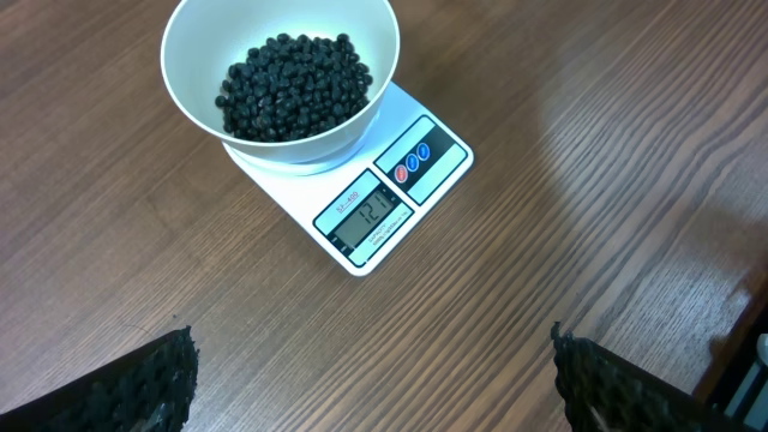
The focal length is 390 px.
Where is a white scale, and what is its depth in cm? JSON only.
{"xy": [358, 196], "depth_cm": 32.6}
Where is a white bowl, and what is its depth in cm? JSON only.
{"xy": [217, 28], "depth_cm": 31.1}
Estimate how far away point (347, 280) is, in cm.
32.7
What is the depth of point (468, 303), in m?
0.323
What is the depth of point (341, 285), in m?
0.326
